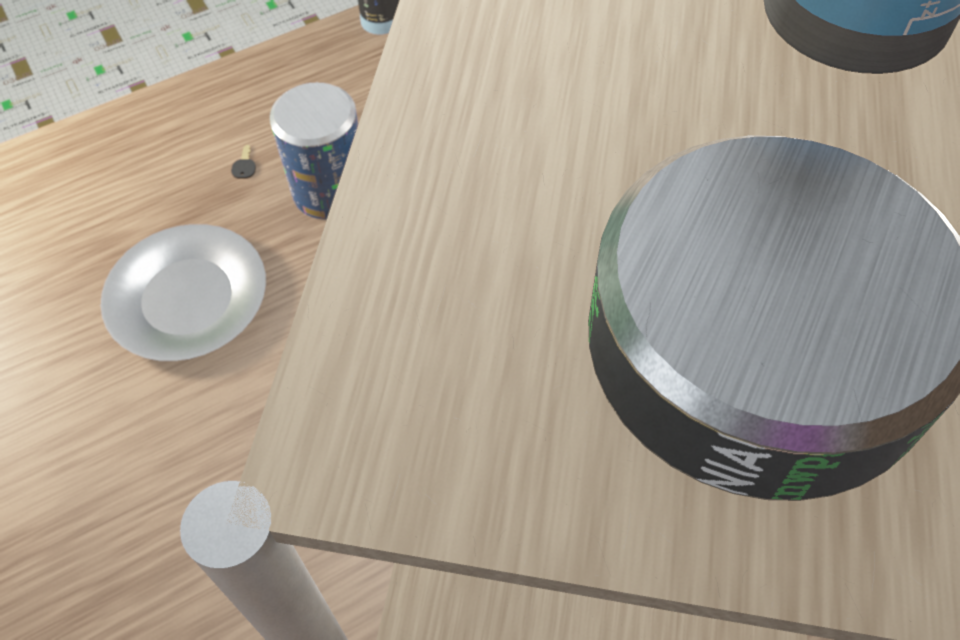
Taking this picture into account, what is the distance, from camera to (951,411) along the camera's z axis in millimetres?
227

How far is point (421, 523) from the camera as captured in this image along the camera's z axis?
21.5 cm

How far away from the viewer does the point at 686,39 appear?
296 millimetres

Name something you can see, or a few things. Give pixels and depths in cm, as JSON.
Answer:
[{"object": "key", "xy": [244, 165], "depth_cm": 92.0}, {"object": "can", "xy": [776, 316], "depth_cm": 20.1}]

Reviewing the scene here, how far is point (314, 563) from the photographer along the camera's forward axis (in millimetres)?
715

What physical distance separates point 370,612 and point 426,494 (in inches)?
20.14

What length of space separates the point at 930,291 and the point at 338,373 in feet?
0.45

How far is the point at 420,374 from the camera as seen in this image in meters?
0.23

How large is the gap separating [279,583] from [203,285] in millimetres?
650

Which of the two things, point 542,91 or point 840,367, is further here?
point 542,91

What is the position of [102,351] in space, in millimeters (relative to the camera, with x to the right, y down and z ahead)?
(-327, 27, 816)

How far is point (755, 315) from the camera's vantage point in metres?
0.20

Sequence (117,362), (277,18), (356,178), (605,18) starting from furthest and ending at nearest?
(277,18) → (117,362) → (605,18) → (356,178)

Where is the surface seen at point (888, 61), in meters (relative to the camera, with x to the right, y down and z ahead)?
(0.122, -0.077, 0.283)

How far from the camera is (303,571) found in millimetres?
252

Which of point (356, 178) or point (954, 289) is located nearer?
point (954, 289)

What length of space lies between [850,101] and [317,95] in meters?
0.61

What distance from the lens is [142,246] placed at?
0.86 meters
